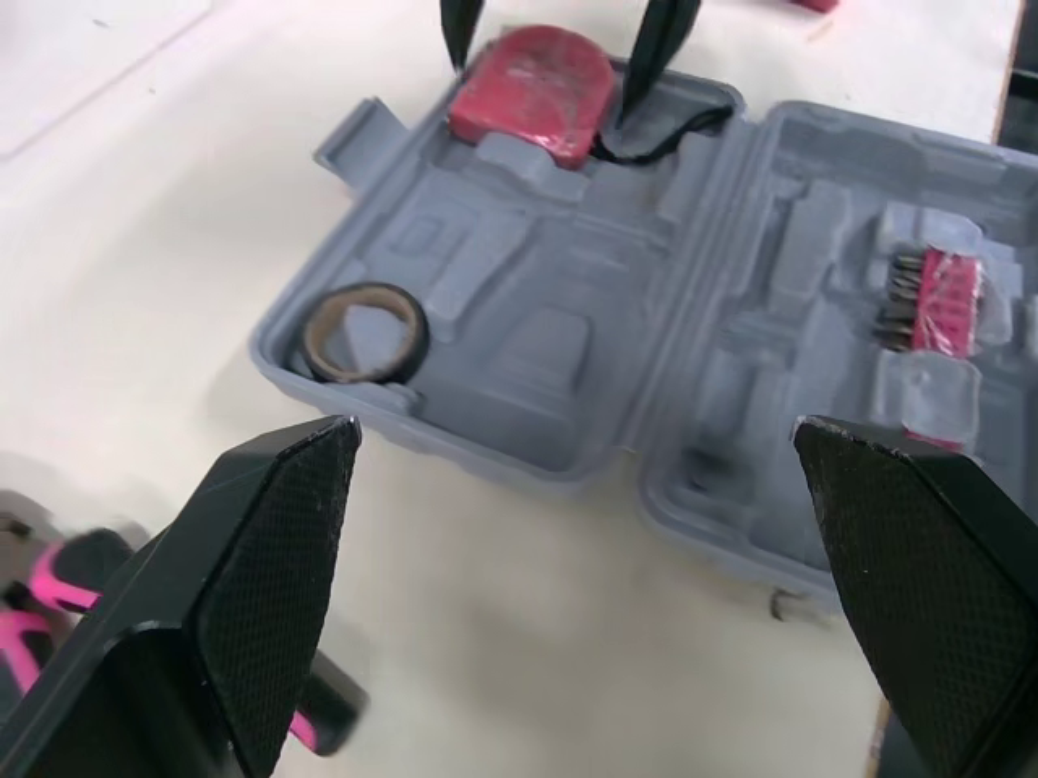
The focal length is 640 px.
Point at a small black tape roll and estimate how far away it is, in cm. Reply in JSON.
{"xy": [391, 299], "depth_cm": 22.4}
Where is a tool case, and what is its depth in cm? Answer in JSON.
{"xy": [683, 303], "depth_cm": 21.6}
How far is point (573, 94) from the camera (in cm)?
26.7
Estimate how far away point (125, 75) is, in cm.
33.6
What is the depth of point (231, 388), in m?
0.218
